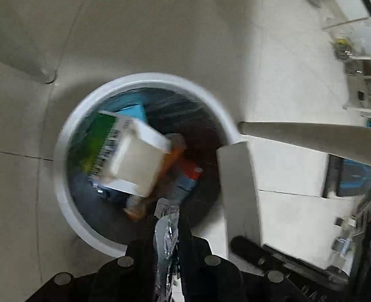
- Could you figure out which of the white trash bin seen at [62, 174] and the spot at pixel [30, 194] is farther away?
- Given the white trash bin seen at [62, 174] and the spot at pixel [30, 194], the farther one from the lens is the spot at pixel [30, 194].
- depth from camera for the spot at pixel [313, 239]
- The spot at pixel [313, 239] lies at roughly 41.0 inches from the camera.
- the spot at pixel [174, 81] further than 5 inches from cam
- Yes.
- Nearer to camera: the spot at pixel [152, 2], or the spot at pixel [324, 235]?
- In the comparison between the spot at pixel [152, 2] and the spot at pixel [324, 235], the closer to the camera is the spot at pixel [152, 2].
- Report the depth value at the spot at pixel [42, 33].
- Relative to the camera, the spot at pixel [42, 33] sits at a depth of 14.2 inches.
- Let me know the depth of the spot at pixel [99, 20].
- Seen from the camera, the spot at pixel [99, 20] lies at a depth of 16.5 inches.
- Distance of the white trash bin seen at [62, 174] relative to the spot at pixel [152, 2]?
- Measured in 3D, the distance from the spot at pixel [152, 2] to the white trash bin seen at [62, 174] is 20.5 inches.
